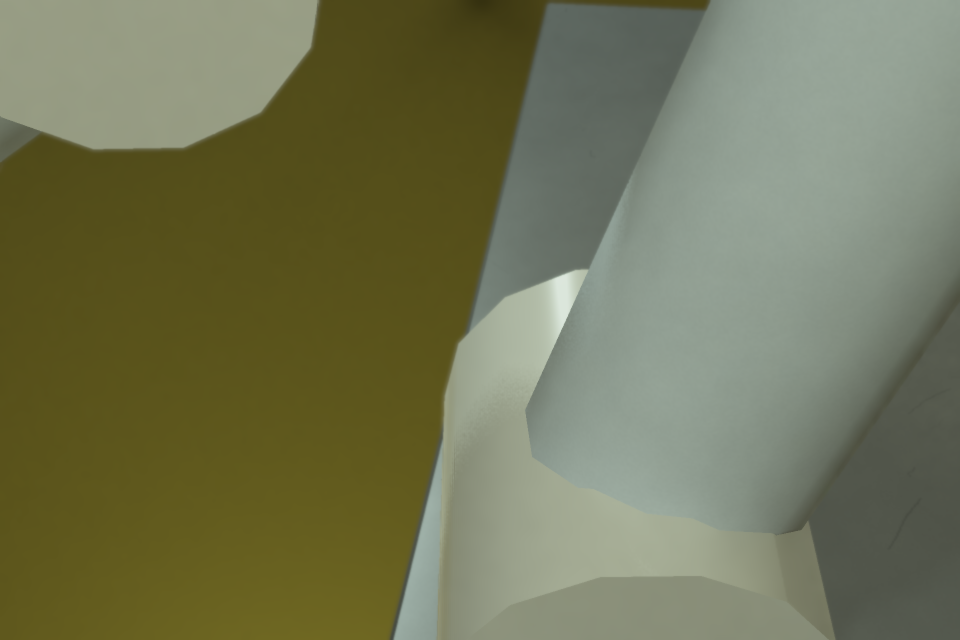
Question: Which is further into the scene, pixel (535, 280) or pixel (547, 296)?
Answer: Pixel (535, 280) sits farther back.

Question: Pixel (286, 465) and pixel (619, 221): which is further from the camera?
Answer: It would be pixel (286, 465).

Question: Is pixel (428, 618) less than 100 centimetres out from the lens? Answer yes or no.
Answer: yes

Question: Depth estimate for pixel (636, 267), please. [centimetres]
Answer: Depth: 26.8 centimetres.

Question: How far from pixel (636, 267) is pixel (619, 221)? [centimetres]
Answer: About 1.4 centimetres.

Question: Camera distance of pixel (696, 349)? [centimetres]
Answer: It's about 26.2 centimetres away.

